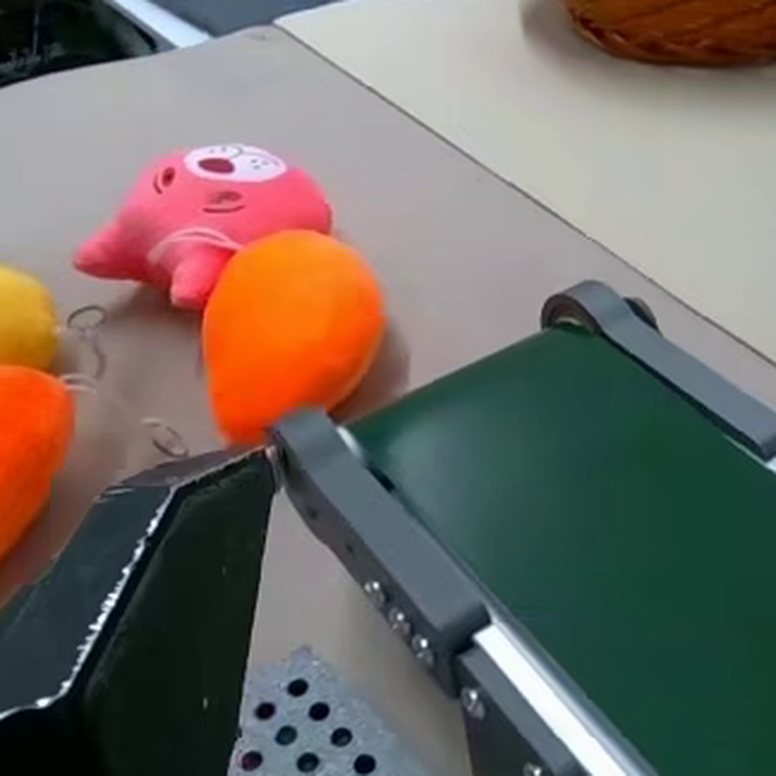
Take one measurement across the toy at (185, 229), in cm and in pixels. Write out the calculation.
Physical span ≈ 9.2 cm
Edges: (107, 277), (291, 166)
Span in pixels = √((291 - 107)² + (277 - 166)²) = 215 px
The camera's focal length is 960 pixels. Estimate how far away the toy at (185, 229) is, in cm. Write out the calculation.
Depth = focal length · physical span / span in pixels = 960 · 9.2 / 215 = 41.1 cm
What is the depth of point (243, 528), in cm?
9.0
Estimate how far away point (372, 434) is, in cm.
26.4
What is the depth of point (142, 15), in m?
1.029
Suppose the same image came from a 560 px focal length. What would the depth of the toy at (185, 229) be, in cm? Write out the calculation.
Depth = focal length · physical span / span in pixels = 560 · 9.2 / 215 = 24.0 cm
